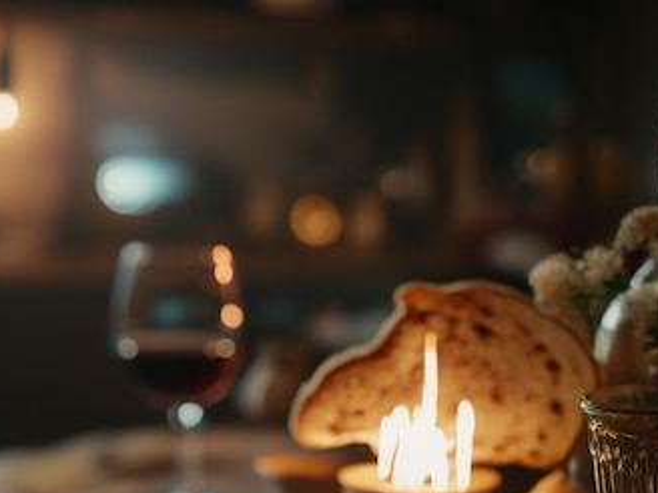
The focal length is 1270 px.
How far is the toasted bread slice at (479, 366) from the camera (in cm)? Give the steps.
Edges: (325, 360), (597, 386)
Real size ≈ 25.7 cm
Apparent size = √((597 − 325)² + (386 − 360)²) = 273 px
Distance from the camera = focal length × real size ÷ apparent size = 1270 × 25.7 ÷ 273 = 119.6 cm
